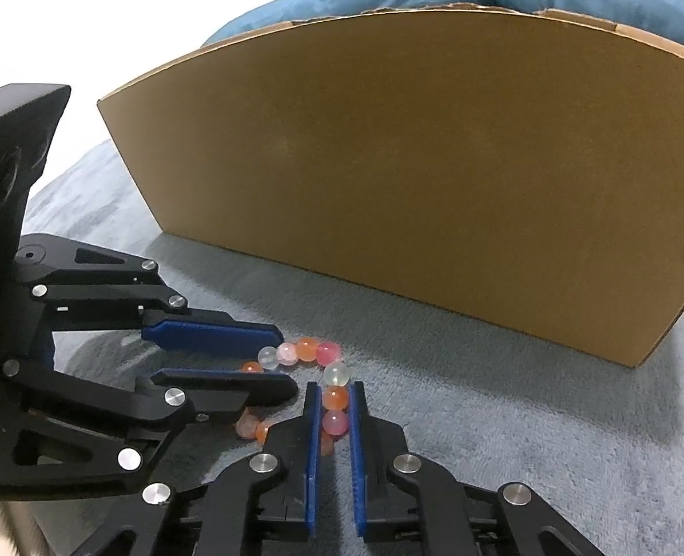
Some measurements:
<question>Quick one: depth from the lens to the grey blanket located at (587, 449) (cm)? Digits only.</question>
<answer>8.6</answer>
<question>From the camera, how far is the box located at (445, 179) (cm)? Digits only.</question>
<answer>9.4</answer>
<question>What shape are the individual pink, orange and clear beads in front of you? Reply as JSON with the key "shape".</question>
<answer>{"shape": "round"}</answer>
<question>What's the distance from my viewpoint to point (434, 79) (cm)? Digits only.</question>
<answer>7.3</answer>
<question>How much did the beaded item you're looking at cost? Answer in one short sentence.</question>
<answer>I can't tell its price from the photo.</answer>
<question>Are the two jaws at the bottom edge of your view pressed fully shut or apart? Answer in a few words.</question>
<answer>Slightly apart</answer>
